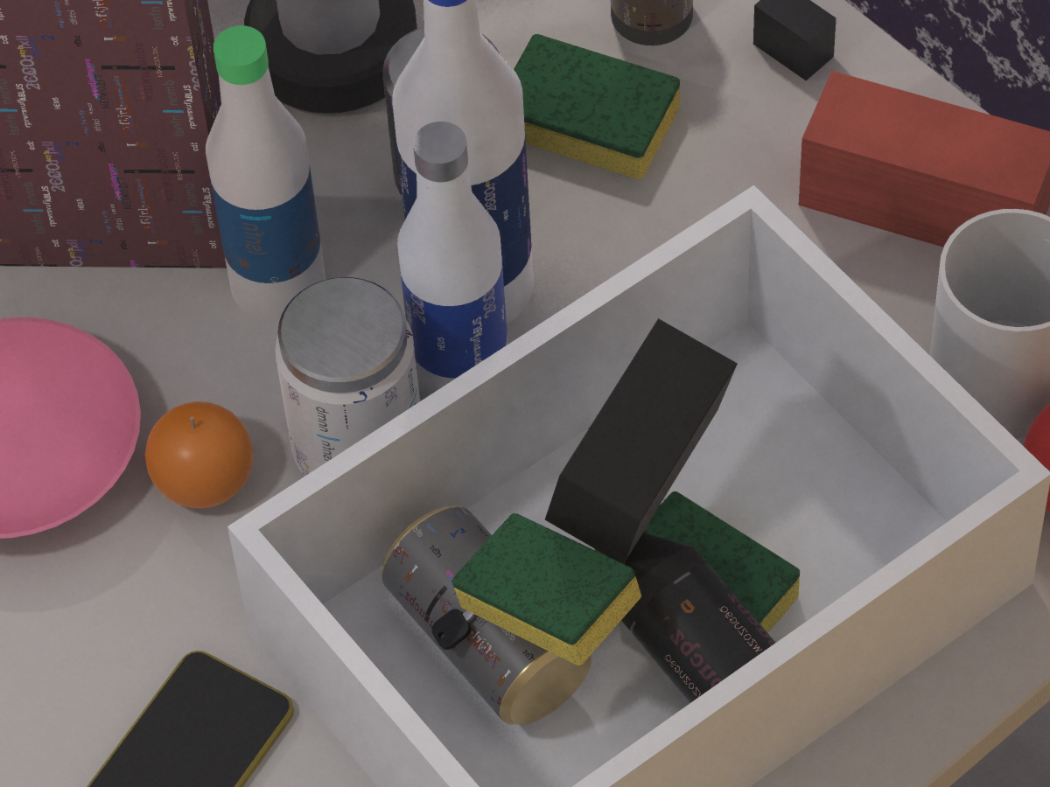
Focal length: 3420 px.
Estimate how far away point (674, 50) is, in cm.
224.2
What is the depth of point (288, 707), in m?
1.969
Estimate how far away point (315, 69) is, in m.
2.198
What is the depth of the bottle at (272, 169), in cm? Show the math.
Real size ~ 5.9 cm
Endpoints: (211, 180), (308, 164)
Size in the image = sqrt((308 - 211)**2 + (180 - 164)**2) = 98 px
Distance from the camera = focal length * real size / size in the image = 3420 * 5.9 / 98 = 205.9 cm
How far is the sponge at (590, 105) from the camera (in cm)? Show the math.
Real size ~ 7.3 cm
Endpoints: (574, 158), (607, 55)
Size in the image = sqrt((607 - 574)**2 + (158 - 55)**2) = 108 px
Distance from the camera = focal length * real size / size in the image = 3420 * 7.3 / 108 = 231.2 cm
